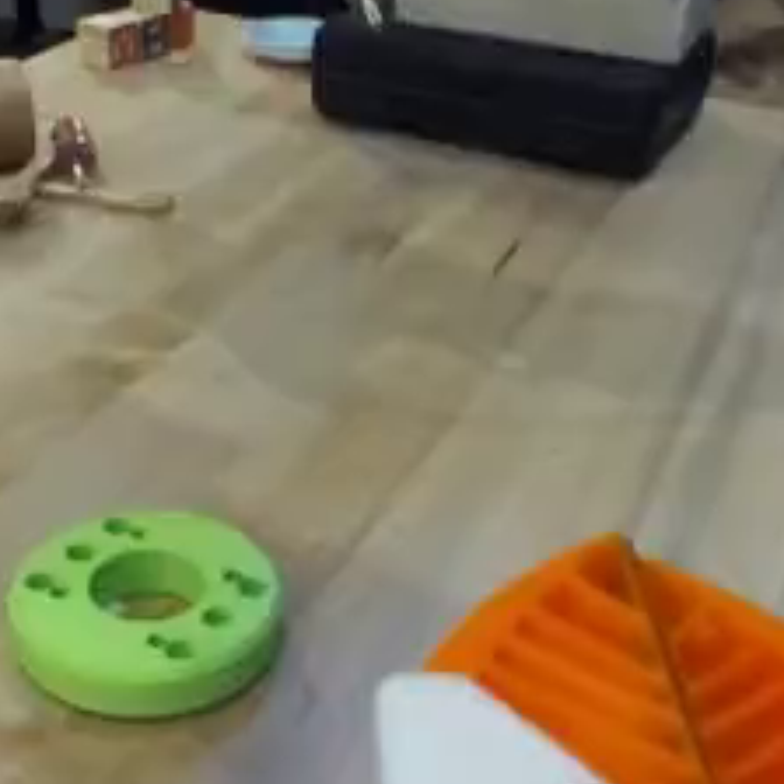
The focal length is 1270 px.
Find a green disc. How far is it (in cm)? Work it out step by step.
Position in the image: (141, 593)
Edge pixels: (8, 614), (281, 614)
Size in the image = 281 - 8 = 273 px
Physical size ≈ 8.6 cm
Distance from the camera = focal length · physical size / size in the image = 1270 · 8.6 / 273 = 40.0 cm
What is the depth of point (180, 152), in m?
0.792
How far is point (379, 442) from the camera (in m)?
0.528
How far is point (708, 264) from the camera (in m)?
0.687
